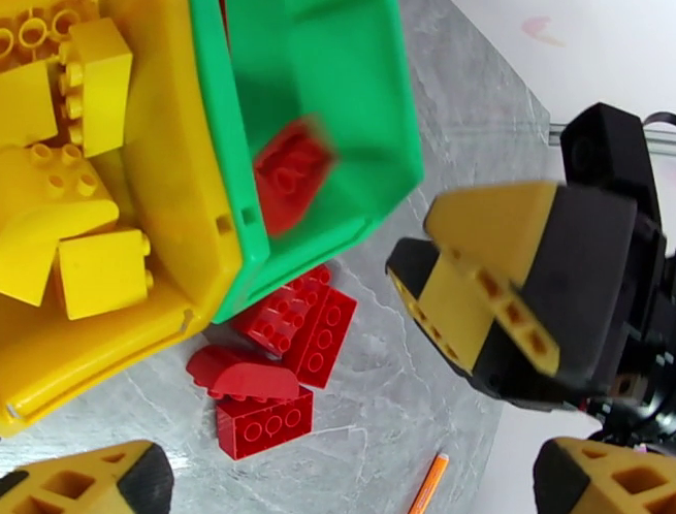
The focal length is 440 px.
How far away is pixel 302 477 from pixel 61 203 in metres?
0.277

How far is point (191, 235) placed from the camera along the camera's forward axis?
0.158 meters

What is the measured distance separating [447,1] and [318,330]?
335mm

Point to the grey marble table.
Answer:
[424,349]

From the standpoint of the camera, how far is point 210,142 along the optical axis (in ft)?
0.463

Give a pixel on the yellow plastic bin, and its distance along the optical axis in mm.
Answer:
[162,210], 167 mm

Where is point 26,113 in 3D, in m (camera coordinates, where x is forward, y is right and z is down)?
(0.123, -0.119, -0.054)

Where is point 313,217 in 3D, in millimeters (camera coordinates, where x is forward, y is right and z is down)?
(253, -14, -23)

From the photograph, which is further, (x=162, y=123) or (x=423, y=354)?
(x=423, y=354)

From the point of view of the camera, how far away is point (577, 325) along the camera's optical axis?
104 millimetres

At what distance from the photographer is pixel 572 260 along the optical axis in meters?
0.109

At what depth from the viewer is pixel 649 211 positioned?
157 millimetres

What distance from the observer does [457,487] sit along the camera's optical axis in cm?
56.1

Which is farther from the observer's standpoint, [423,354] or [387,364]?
[423,354]

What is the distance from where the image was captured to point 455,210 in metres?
0.130

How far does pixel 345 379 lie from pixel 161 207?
0.712 feet

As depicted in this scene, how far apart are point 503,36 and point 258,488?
502 mm

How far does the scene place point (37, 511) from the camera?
2.23 inches

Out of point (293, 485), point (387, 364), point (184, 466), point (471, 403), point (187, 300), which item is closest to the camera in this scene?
point (187, 300)
